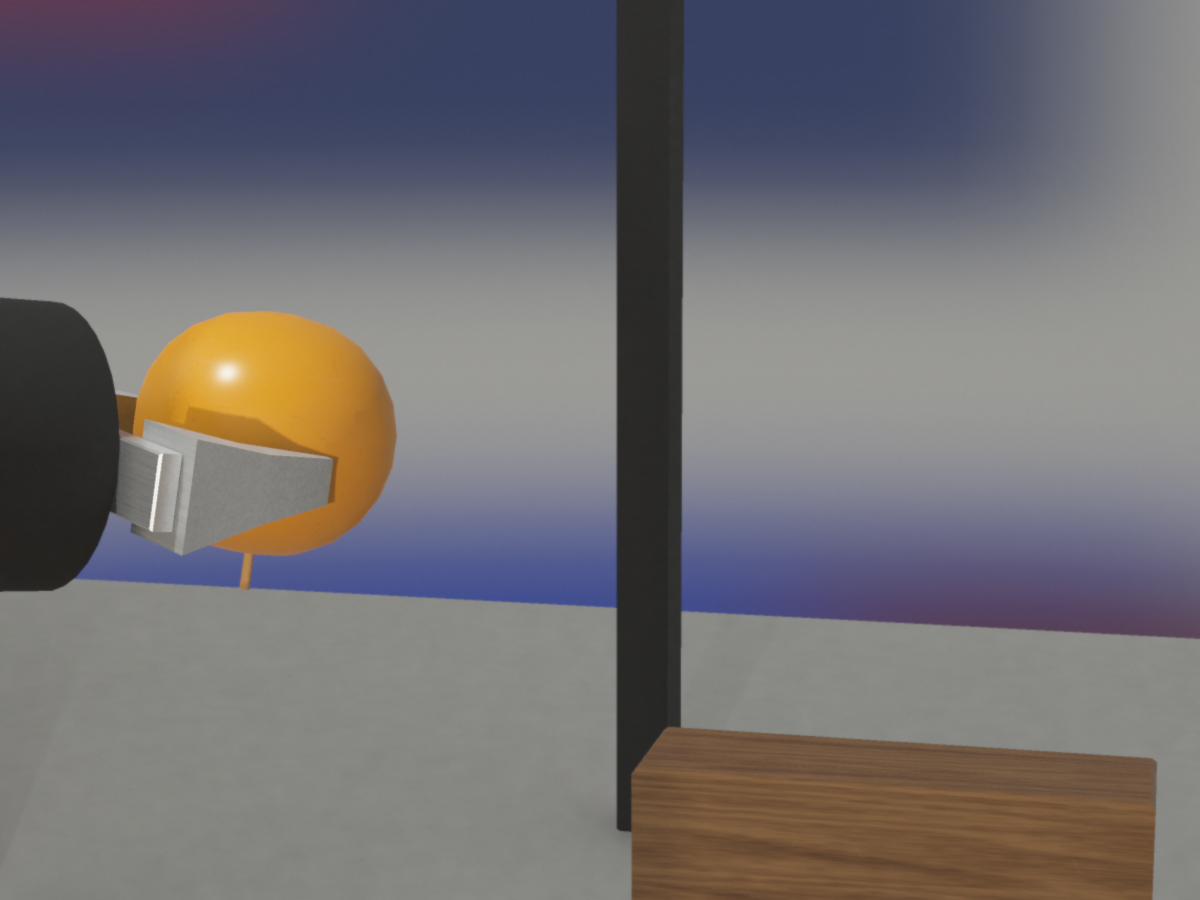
<question>Please tell me the depth of the spot at 169,410 as seen from the camera.</question>
<answer>It's about 57.6 cm away.</answer>
<question>From the camera's point of view, is the spot at 45,561 or the spot at 502,792 farther away?</question>
<answer>The spot at 502,792, I'd say.</answer>
<question>Is it the spot at 124,401 or the spot at 403,615 that's closer to the camera?</question>
<answer>It's the spot at 124,401.</answer>
<question>Tell me the distance from the camera to the spot at 213,334.</question>
<answer>The depth is 58.3 cm.</answer>
<question>How far is the spot at 301,378 from me, looking through this camera?</question>
<answer>I'd say 57.5 cm.</answer>
